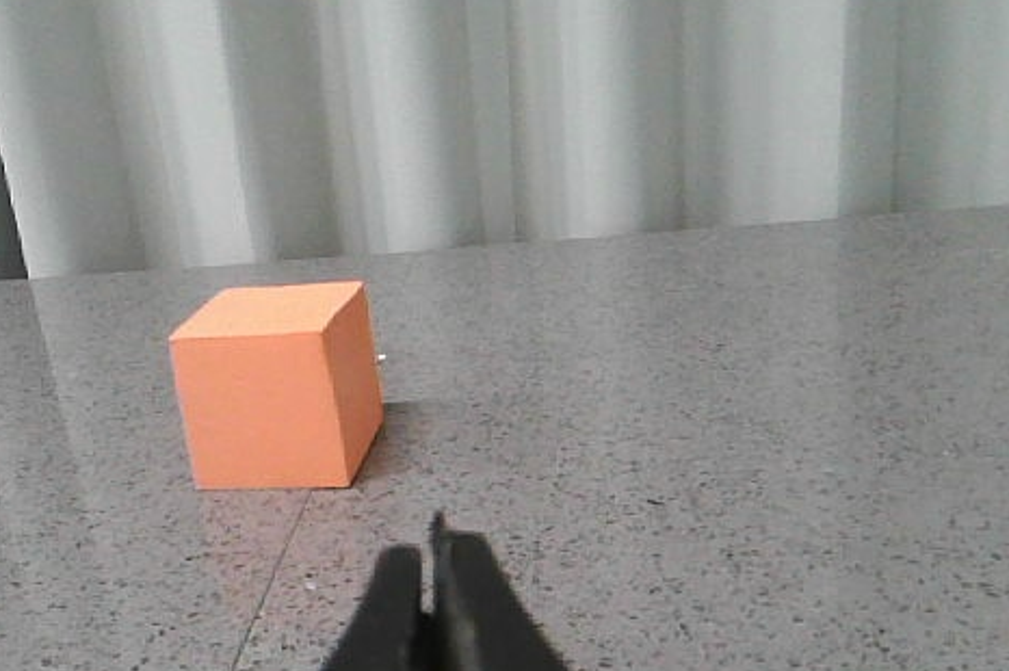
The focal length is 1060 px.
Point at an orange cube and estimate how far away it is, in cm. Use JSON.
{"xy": [276, 386], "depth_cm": 38.6}
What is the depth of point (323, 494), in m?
0.392
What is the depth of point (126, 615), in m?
0.329
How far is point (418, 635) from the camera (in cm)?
9.1
